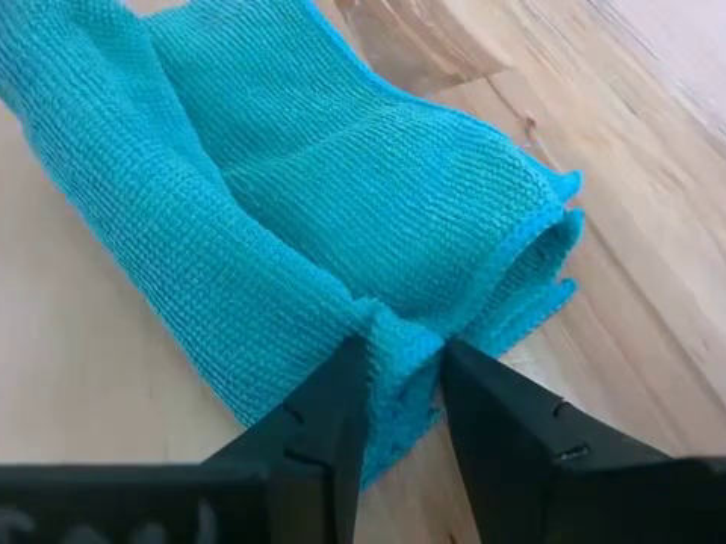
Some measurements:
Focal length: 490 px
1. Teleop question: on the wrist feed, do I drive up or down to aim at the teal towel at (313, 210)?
up
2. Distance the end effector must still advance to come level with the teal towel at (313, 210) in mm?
31
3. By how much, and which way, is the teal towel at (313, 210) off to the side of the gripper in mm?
left by 22
